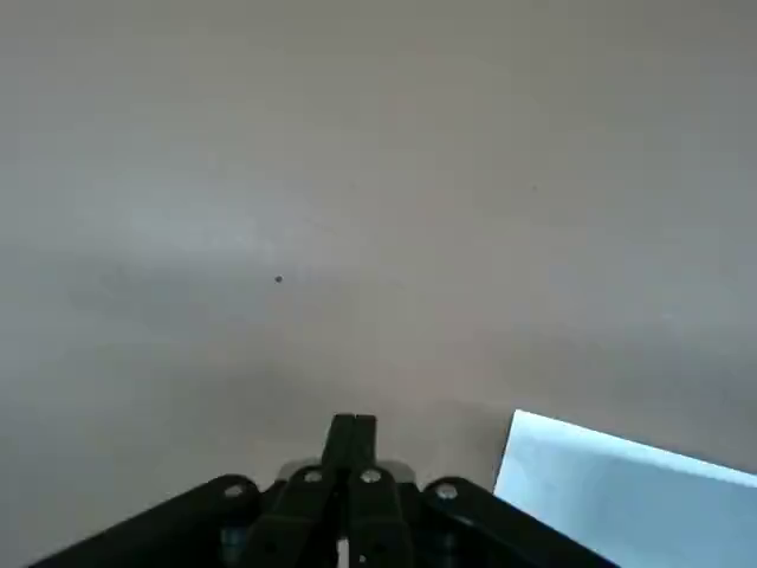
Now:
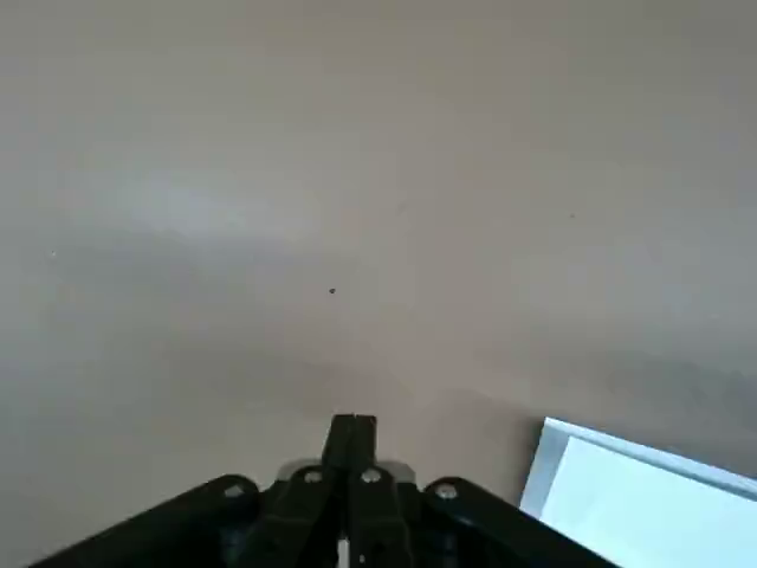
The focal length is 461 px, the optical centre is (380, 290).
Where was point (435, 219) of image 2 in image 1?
[387, 199]
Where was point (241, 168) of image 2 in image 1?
[183, 154]
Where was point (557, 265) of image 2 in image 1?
[520, 243]
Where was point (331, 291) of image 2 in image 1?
[279, 281]
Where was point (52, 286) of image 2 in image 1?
out of view
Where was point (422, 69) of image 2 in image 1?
[369, 40]
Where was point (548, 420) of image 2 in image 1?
[517, 415]
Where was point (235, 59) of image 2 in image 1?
[175, 41]
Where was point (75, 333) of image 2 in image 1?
[11, 337]
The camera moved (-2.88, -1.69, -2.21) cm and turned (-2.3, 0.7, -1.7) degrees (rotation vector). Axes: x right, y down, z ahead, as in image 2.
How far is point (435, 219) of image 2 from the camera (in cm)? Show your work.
In image 1: (387, 199)
Lens distortion: small
With the camera's turn undone = (387, 199) rotated by (2.3, -0.7, 1.7) degrees = (384, 180)
Shift in x = 384 − 435 = -51 px
Pixels from centre = 384 − 380 = 4 px
Depth = (focal length × move right − pixels from centre × move ahead) / shift = (461 × (-2.88) − 4 × (-2.21)) / (-51) = (-1327.68 − (-8.84)) / (-51) = -1318.84 / (-51) = 25.9 cm
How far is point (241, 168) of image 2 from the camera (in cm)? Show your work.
In image 1: (183, 154)
Lens distortion: small
With the camera's turn undone = (183, 154) rotated by (2.3, -0.7, 1.7) degrees = (178, 127)
Shift in x = 178 − 241 = -63 px
Pixels from centre = 178 − 380 = -202 px
Depth = (focal length × move right − pixels from centre × move ahead) / shift = (461 × (-2.88) − (-202) × (-2.21)) / (-63) = (-1327.68 − 446.42) / (-63) = -1774.1 / (-63) = 28.2 cm
